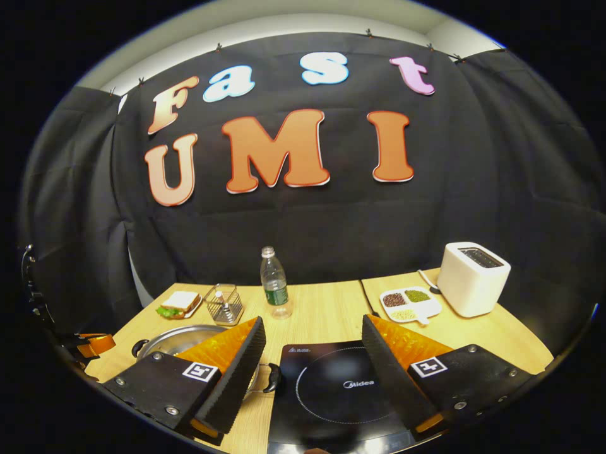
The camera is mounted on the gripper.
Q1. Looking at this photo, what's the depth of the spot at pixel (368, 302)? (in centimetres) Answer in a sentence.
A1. In this image, the depth of the spot at pixel (368, 302) is roughly 51.9 cm.

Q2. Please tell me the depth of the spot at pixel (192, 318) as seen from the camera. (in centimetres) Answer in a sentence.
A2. The spot at pixel (192, 318) has a depth from the camera of 49.0 cm.

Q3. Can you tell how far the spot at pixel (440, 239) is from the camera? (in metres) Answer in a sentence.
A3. The depth of the spot at pixel (440, 239) is 0.678 m.

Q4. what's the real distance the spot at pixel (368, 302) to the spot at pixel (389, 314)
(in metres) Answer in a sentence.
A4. The 3D distance between the spot at pixel (368, 302) and the spot at pixel (389, 314) comes to 0.095 m.

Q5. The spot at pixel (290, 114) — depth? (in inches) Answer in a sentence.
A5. From the lens, the spot at pixel (290, 114) is about 23.6 in away.

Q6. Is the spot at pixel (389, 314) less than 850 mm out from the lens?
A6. yes

